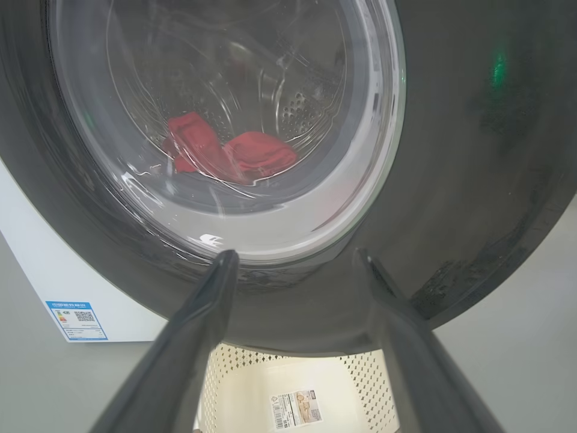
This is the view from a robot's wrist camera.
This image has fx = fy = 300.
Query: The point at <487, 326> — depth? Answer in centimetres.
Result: 67.3 cm, roughly.
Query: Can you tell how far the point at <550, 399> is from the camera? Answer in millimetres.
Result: 541 mm from the camera.
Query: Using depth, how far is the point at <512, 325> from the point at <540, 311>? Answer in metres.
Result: It comes to 0.120 m.
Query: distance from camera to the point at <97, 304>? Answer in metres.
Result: Roughly 0.481 m from the viewpoint.
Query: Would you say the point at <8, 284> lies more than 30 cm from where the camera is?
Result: yes
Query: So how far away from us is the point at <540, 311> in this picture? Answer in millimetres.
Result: Approximately 725 mm.
